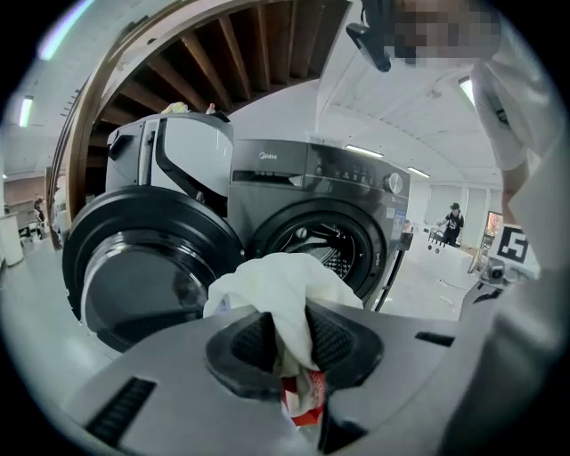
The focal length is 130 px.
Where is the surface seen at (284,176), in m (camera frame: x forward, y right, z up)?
(0.334, -0.003, 0.138)

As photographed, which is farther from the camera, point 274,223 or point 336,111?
point 336,111

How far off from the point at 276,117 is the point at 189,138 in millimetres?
1673

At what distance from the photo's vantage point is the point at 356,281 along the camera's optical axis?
1.457 ft

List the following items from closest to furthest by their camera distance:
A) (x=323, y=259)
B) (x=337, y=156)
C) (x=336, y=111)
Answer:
(x=337, y=156), (x=323, y=259), (x=336, y=111)

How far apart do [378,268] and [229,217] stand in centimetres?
52.3

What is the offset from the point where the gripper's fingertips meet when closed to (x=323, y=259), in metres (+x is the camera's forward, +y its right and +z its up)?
(0.345, 0.125, -0.051)

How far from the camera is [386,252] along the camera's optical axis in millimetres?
401

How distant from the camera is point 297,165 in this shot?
326 millimetres

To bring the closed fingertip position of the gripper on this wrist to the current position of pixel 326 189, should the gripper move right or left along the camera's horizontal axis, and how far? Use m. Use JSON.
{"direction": "right", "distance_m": 0.100}

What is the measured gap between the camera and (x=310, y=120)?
62.69 inches

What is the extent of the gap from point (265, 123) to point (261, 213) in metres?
1.816

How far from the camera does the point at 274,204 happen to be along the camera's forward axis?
1.143 ft

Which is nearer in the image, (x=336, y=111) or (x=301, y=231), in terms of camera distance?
(x=301, y=231)

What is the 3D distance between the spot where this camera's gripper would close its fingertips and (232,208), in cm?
31.0

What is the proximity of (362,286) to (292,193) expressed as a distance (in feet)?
1.368

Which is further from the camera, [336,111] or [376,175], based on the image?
[336,111]

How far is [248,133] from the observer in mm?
1520

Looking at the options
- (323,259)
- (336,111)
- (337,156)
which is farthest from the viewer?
(336,111)

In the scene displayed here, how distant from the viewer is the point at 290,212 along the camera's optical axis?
0.356 m

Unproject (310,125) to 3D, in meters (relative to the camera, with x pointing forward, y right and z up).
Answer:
(1.609, 0.349, 1.491)

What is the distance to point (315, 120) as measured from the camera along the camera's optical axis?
160.4cm

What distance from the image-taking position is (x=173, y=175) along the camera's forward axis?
0.389 m

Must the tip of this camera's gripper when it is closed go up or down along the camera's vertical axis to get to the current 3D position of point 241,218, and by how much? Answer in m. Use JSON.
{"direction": "up", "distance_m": 0.084}

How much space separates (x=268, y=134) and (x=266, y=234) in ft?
5.751

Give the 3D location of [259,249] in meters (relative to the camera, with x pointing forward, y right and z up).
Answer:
(0.383, -0.076, -0.058)

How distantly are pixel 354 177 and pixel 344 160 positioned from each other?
5.5cm
